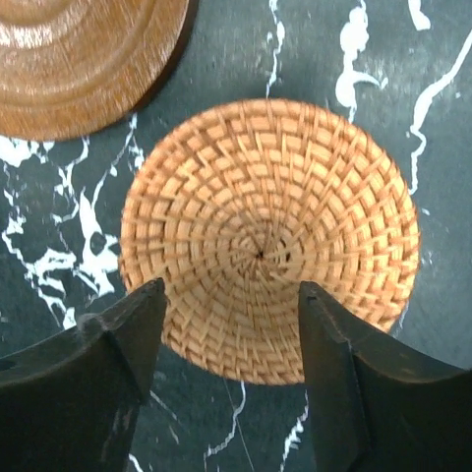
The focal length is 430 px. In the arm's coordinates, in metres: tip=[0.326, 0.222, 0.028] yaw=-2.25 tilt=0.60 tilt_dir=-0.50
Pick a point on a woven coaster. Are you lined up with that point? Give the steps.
Woven coaster: pixel (266, 237)
Spot straight below the gripper: (231, 282)
Offset right in the picture ≈ 0.013 m
Offset up in the picture ≈ 0.017 m
Picture right, in the arm's axes = (cos(yaw), sin(yaw)) = (cos(-2.25), sin(-2.25)) = (-0.628, -0.778)
Picture up, in the arm's axes = (-sin(yaw), cos(yaw)) = (0.778, -0.628)
Move = offset right × picture right + offset up × picture up = 0.013 × (-0.628, -0.778) + 0.017 × (0.778, -0.628) = (0.005, -0.021) m
Target = tip + move = (0.326, 0.222) + (0.005, -0.021) = (0.331, 0.201) m
Length of the move = √(0.005² + (-0.021)²) = 0.022 m
Lined up (within 0.02 m)? 0.022 ≥ 0.02, so no
